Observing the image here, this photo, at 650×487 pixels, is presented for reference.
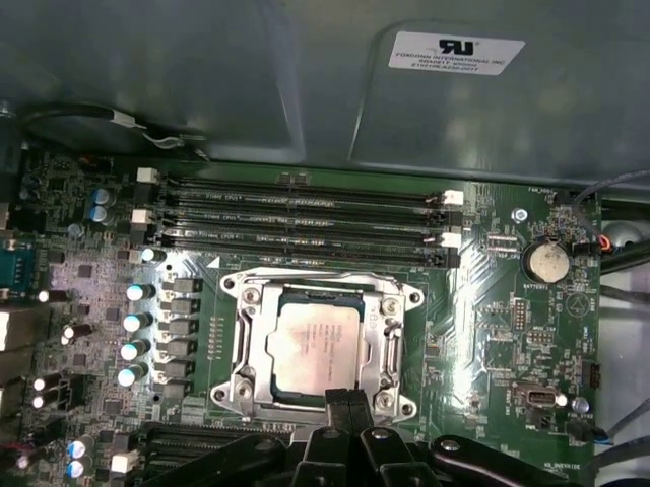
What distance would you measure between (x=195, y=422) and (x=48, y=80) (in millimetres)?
161

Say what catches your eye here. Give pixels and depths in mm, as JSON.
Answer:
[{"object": "cpu", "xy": [317, 348], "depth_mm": 195}]

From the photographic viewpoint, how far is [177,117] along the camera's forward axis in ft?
0.533

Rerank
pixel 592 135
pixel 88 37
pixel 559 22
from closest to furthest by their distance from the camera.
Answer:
1. pixel 559 22
2. pixel 88 37
3. pixel 592 135

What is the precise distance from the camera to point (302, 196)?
20.6cm

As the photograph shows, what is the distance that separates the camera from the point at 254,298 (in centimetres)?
19.7

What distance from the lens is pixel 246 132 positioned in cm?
17.4

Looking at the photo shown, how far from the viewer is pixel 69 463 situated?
0.198m

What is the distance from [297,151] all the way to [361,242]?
55 millimetres

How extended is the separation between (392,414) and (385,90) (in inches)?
5.88

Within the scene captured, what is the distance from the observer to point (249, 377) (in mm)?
199

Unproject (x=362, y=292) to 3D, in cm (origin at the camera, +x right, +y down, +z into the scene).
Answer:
(1.9, 2.2, 20.0)

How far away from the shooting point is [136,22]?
10.0cm

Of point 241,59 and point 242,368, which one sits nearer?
point 241,59

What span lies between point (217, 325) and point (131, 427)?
0.067 m

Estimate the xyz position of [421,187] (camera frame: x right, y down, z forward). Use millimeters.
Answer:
(51, -31, 206)

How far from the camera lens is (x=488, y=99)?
123 millimetres

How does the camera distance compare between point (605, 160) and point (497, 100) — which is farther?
point (605, 160)
